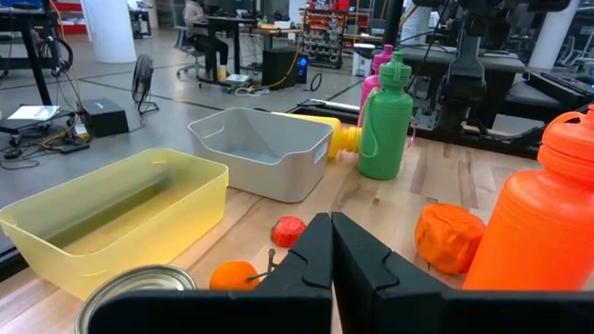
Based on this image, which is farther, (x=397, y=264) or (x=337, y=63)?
(x=337, y=63)

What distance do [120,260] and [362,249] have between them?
0.25 meters

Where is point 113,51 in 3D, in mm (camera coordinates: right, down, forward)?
(-2893, -1824, 4920)

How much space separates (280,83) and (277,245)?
15.653 ft

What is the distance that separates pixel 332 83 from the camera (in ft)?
17.61

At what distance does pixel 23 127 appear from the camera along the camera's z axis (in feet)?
8.72

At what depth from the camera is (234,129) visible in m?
0.55

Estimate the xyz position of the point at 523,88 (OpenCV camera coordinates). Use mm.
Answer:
(746, -257, 992)

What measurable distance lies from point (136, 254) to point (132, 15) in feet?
20.49

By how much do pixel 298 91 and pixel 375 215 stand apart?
15.016 ft

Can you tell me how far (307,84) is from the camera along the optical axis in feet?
17.37

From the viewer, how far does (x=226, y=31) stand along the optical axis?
4.30 metres

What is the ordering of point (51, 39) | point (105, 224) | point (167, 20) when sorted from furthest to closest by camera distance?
1. point (167, 20)
2. point (51, 39)
3. point (105, 224)

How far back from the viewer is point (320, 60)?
16.927 ft

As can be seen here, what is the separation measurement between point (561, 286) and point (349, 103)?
4.26m

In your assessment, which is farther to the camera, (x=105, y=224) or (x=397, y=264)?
(x=105, y=224)

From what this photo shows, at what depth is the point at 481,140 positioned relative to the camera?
2.155 ft

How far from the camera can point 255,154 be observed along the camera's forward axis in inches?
22.10

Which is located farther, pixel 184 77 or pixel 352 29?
pixel 184 77

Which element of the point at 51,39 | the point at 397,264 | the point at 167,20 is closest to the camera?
the point at 397,264

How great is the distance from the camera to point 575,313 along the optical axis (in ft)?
0.11

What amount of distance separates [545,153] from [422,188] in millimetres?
288

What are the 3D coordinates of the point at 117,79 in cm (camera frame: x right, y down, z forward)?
(-266.1, -130.2, 462.1)
